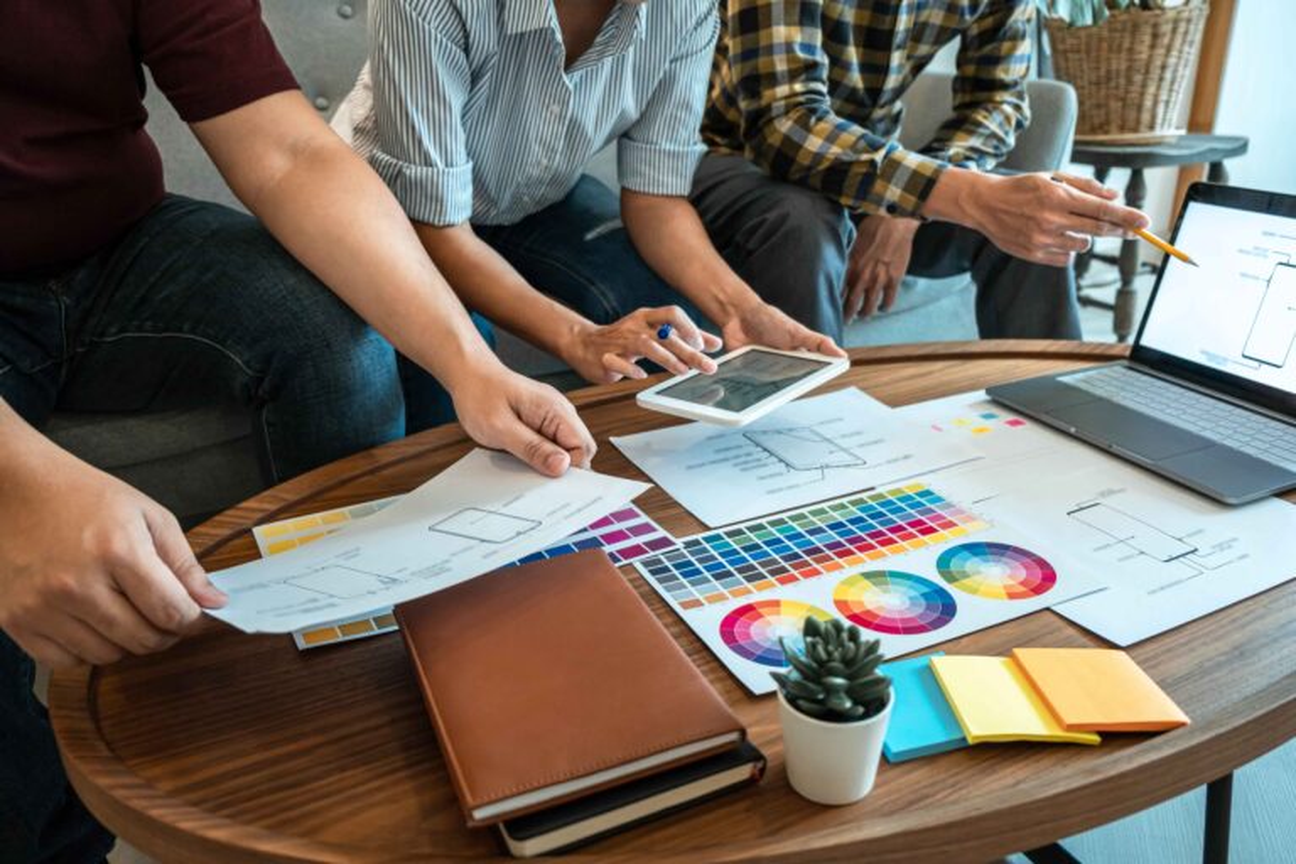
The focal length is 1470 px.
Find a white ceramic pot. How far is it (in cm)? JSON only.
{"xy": [832, 753], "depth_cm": 69.9}
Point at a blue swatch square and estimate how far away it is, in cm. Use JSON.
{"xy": [918, 712], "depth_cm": 77.0}
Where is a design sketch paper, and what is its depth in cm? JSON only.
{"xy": [419, 544], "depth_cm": 89.2}
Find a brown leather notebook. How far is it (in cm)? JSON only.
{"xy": [556, 685], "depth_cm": 75.6}
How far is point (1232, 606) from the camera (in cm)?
86.9
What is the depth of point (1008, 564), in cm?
91.7
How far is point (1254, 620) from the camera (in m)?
0.854
